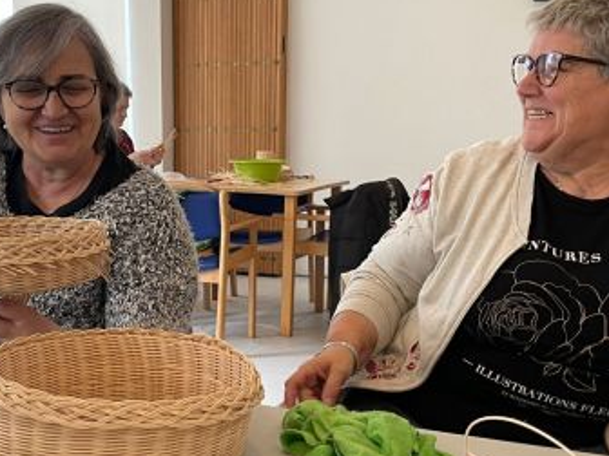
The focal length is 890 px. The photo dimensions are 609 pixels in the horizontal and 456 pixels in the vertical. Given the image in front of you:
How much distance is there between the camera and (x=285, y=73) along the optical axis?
5.87 meters

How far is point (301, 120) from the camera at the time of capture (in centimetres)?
592

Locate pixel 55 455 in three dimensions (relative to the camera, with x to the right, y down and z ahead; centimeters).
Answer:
(-23, 21, 81)

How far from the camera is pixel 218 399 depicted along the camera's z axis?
826 mm

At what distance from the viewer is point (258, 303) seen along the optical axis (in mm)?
5124

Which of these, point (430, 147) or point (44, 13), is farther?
point (430, 147)

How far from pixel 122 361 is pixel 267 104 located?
16.1ft

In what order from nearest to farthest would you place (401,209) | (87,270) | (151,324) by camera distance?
(87,270), (151,324), (401,209)

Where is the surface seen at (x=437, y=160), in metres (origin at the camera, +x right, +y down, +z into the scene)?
(0.83, -0.42, 5.69)

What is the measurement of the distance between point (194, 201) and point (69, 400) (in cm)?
355

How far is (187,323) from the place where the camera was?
1553 millimetres

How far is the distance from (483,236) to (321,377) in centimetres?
37

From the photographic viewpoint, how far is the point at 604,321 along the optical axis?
1.43 m

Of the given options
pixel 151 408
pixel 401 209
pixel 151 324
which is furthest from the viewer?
pixel 401 209

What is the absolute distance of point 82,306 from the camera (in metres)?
1.54

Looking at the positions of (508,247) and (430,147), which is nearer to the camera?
(508,247)

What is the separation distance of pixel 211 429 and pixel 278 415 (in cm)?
26

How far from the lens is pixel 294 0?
582 cm

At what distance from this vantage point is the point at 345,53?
18.9 ft

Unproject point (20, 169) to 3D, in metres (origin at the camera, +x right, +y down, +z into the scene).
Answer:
(-0.54, -0.11, 1.65)

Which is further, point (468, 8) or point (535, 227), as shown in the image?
point (468, 8)

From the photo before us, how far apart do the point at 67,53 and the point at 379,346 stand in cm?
75

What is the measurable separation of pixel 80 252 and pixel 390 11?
16.0 ft
